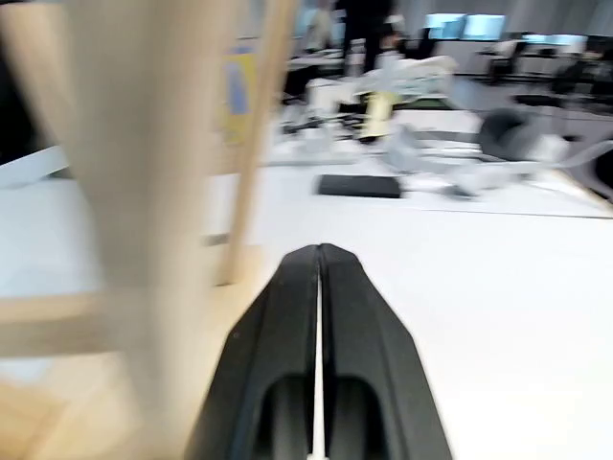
The spot at column 570, row 223 lies at roughly 42 centimeters from the camera.
Taking depth into account, the spot at column 188, row 100 and the spot at column 550, row 346 are 32 centimeters apart.
In this image, the depth of the spot at column 82, row 428 is roughly 18 centimeters.
Of the spot at column 488, row 311 and the spot at column 142, row 13, the lower depth value goes to the spot at column 142, row 13.
From the camera's viewpoint, the closer of the spot at column 188, row 100 and the spot at column 550, row 346 is the spot at column 188, row 100.
From the lens, the spot at column 596, row 399 is about 21 centimeters away.
